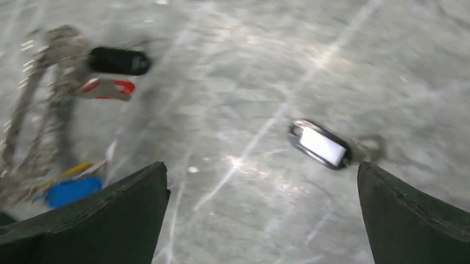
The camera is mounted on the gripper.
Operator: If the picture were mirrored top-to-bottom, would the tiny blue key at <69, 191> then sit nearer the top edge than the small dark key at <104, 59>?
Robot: yes
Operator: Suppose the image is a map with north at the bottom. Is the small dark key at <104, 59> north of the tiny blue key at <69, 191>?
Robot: no
